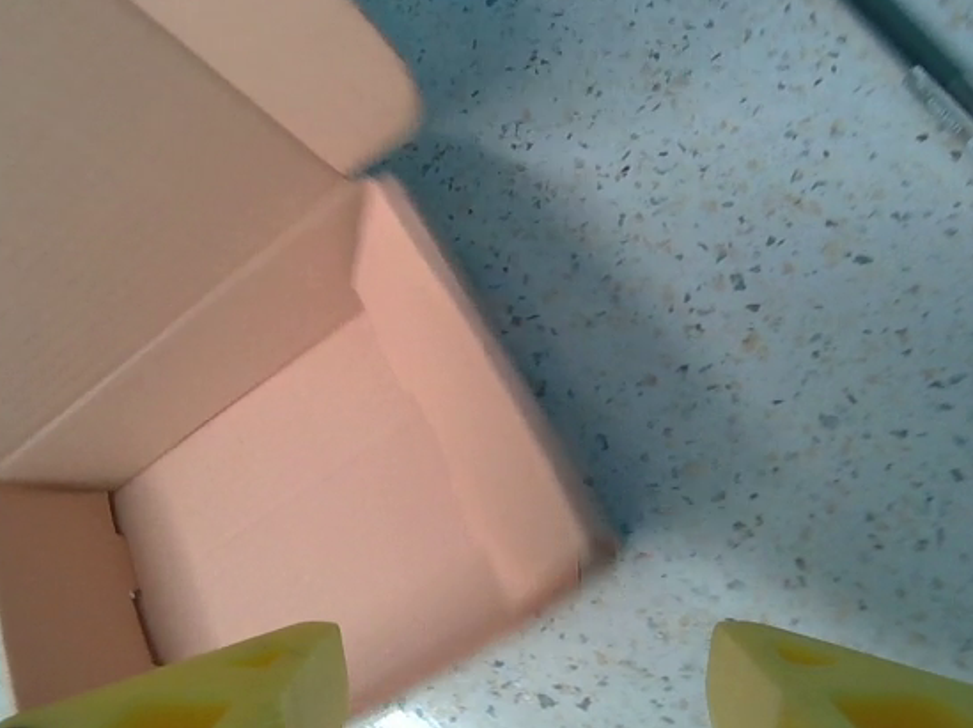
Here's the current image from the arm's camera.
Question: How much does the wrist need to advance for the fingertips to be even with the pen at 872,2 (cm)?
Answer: 12.5 cm.

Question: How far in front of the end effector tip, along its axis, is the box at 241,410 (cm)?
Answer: 12.6 cm.

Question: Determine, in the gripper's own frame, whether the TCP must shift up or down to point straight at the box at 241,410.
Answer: Down.

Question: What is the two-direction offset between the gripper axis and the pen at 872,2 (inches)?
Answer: Right 3.4 in / up 3.3 in.

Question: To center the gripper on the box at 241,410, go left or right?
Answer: Left.

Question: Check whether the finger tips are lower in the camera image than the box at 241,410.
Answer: Yes.

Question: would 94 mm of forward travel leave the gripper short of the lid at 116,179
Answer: No.

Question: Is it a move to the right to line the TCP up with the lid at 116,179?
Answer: No.

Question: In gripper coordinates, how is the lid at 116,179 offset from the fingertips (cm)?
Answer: Left 7.9 cm / up 5.1 cm / forward 7.0 cm.

